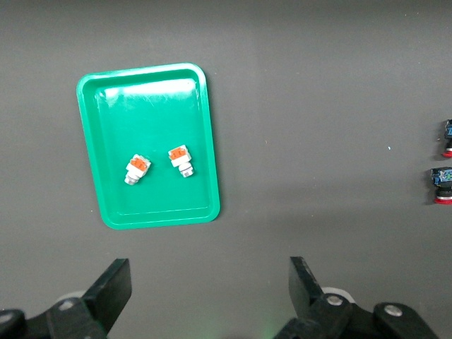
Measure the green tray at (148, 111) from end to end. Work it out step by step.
Physical size ≈ 33.1 cm
Edge pixels: (139, 68), (157, 226)
Size in the image = sqrt((157 - 139)^2 + (226 - 68)^2) = 159 px
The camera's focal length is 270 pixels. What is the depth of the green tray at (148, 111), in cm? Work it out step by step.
Depth = focal length * physical size / size in the image = 270 * 33.1 / 159 = 56.2 cm
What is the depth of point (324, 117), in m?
0.572
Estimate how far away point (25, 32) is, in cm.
55.8
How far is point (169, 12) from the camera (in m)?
0.542
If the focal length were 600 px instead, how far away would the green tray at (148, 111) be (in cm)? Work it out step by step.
Depth = focal length * physical size / size in the image = 600 * 33.1 / 159 = 124.9 cm
